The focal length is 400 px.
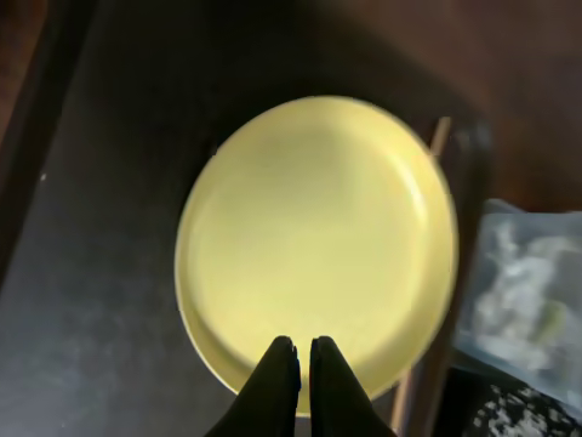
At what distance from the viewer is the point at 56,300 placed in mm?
189

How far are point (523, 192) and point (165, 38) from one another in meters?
0.315

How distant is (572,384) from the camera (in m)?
0.216

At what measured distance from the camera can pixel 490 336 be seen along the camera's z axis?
29.7 cm

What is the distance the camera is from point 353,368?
0.258 metres

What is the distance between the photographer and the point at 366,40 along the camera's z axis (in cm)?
25.9

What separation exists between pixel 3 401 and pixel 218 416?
10.7 centimetres

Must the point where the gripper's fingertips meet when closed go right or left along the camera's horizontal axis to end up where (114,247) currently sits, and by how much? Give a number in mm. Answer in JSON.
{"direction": "left", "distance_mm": 89}

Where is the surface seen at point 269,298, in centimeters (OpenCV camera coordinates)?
(-1.2, 4.7, 23.3)

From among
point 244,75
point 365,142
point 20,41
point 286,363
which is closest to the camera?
point 286,363

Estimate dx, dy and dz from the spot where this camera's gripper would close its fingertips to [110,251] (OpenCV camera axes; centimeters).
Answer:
(-9.1, -1.7, 10.3)

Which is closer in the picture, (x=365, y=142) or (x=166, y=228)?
(x=166, y=228)

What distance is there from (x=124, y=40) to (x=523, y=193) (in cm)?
33.4

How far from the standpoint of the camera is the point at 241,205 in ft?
0.729

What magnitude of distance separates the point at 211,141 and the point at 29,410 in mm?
159

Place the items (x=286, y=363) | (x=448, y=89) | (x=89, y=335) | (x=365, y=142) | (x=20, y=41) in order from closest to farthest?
(x=286, y=363)
(x=20, y=41)
(x=89, y=335)
(x=365, y=142)
(x=448, y=89)

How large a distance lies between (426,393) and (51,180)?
0.281 metres

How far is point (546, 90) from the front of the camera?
0.354m

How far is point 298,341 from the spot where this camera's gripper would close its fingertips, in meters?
0.154

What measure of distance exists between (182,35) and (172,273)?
4.96 inches

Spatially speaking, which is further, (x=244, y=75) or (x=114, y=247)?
(x=244, y=75)

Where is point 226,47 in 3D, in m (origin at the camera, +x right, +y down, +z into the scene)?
(-0.036, -0.094, 0.218)

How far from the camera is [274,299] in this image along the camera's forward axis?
0.768ft

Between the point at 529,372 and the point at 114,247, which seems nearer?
the point at 114,247

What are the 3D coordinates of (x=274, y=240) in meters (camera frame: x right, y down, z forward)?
(-0.010, 0.013, 0.232)

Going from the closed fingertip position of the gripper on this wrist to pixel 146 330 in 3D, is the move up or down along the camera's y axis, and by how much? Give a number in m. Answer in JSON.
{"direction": "down", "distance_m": 0.025}

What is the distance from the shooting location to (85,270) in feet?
0.636
